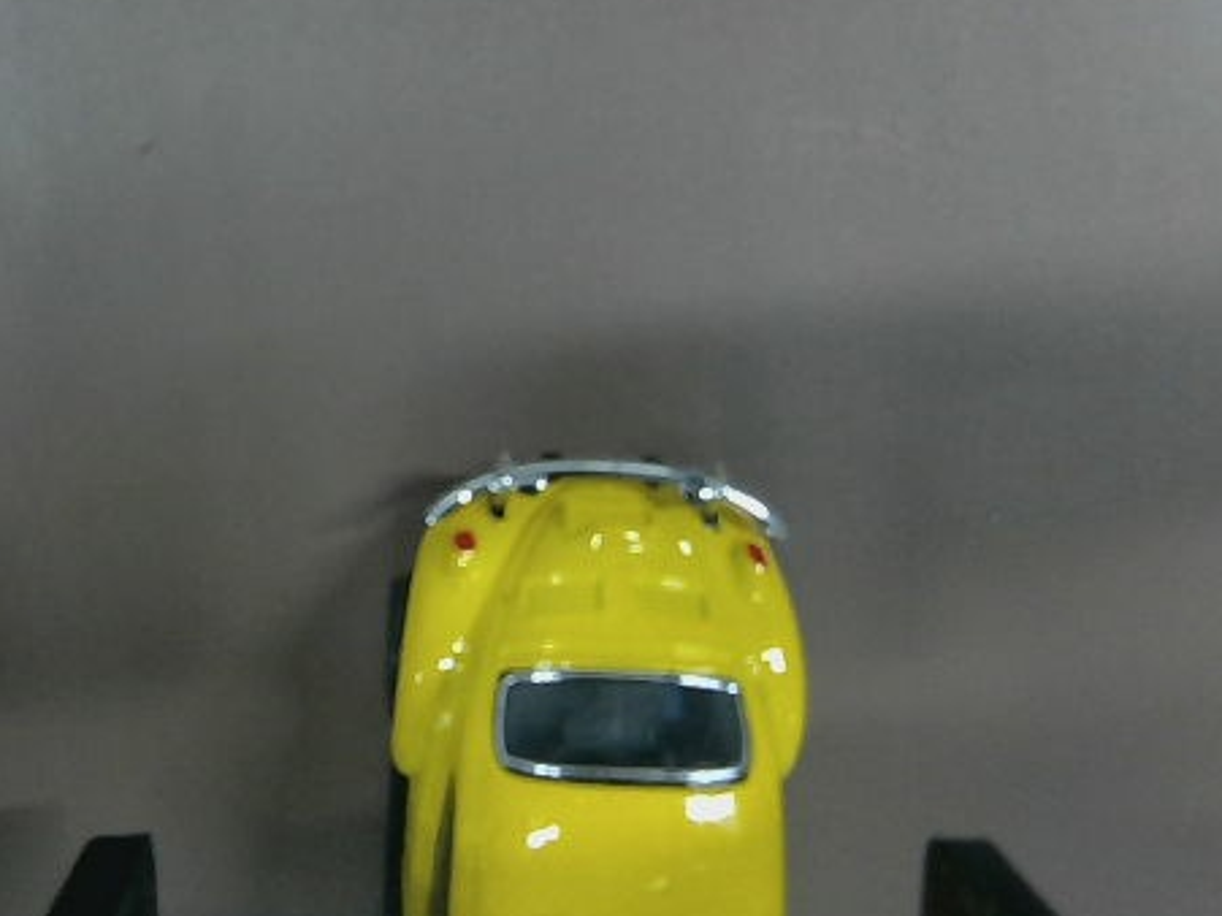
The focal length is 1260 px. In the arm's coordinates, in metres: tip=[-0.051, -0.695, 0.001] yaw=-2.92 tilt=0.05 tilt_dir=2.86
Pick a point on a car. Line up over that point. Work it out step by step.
Car: pixel (600, 684)
Spot straight below the gripper: (527, 870)
Error right in the image: about 0.005 m
Error up in the image: about 0.033 m
Image right, in the arm's axes = (cos(yaw), sin(yaw)) = (cos(-2.92), sin(-2.92)) = (-0.976, -0.220)
Image up, in the arm's axes = (-sin(yaw), cos(yaw)) = (0.220, -0.976)
Move = error right * image right + error up * image up = 0.005 * (-0.976, -0.220) + 0.033 * (0.220, -0.976) = (0.002, -0.033) m
Goal = tip + move = (-0.051, -0.695) + (0.002, -0.033) = (-0.049, -0.728) m
Length of the move = sqrt(0.002^2 + (-0.033)^2) = 0.033 m
Lined up before moving (within 0.02 m)? 0.033 >= 0.02, so no
